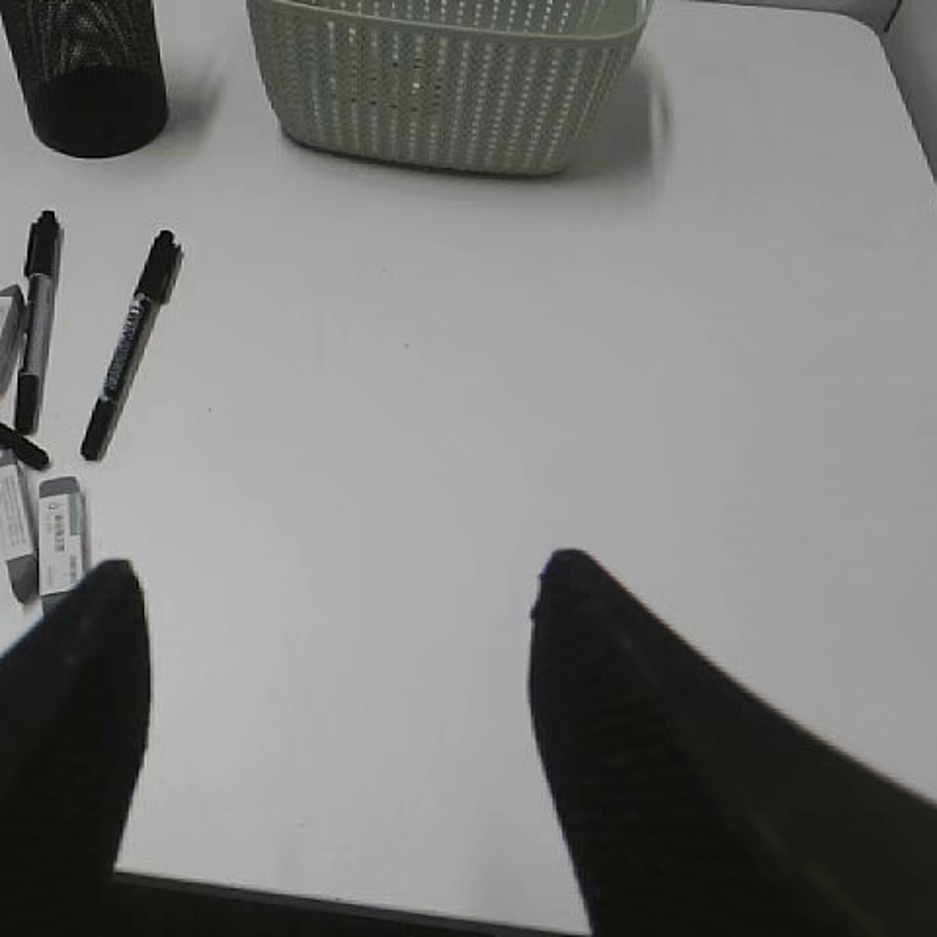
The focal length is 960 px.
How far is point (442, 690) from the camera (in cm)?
33.4
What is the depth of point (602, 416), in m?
0.407
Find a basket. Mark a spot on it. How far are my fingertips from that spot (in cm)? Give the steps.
Where the fingertips would meet: pixel (346, 633), depth ≈ 12.1 cm
Basket: pixel (471, 86), depth ≈ 45.4 cm
Ahead = object depth - fingertip depth = 45.4 - 12.1 = 33.3 cm
Right of the fingertips ≈ 5.6 cm
Down from the fingertips ≈ -18.9 cm
Total distance = √(ahead² + right² + down²) = √(33.3² + 5.6² + (-18.9)²) = 38.7 cm
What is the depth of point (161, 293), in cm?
44.2
